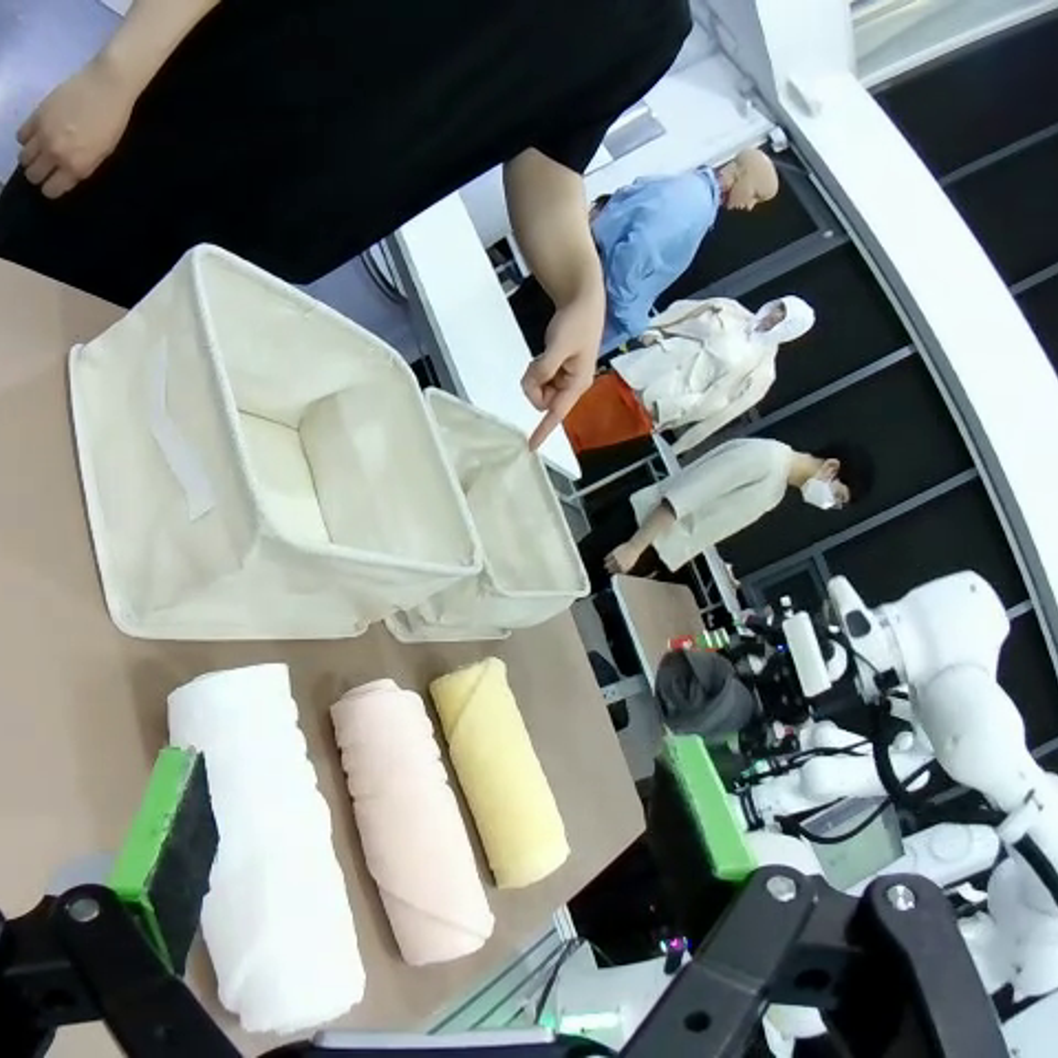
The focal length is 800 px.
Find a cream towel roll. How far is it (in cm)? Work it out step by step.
Position in the image: (411, 825)
Opposite edges: (363, 837), (457, 806)
Span in pixels = √((457 - 363)² + (837 - 806)²) = 99 px
Actual span ≈ 7.3 cm
Depth = focal length × actual span / span in pixels = 800 × 7.3 / 99 = 59.0 cm
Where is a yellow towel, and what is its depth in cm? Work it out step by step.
Position in the image: (503, 783)
Opposite edges: (461, 671), (539, 880)
Span in pixels = √((539 - 461)² + (880 - 671)²) = 223 px
Actual span ≈ 20.7 cm
Depth = focal length × actual span / span in pixels = 800 × 20.7 / 223 = 74.3 cm
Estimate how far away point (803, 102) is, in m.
3.416
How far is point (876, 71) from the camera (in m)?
3.235
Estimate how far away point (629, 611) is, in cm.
203.0
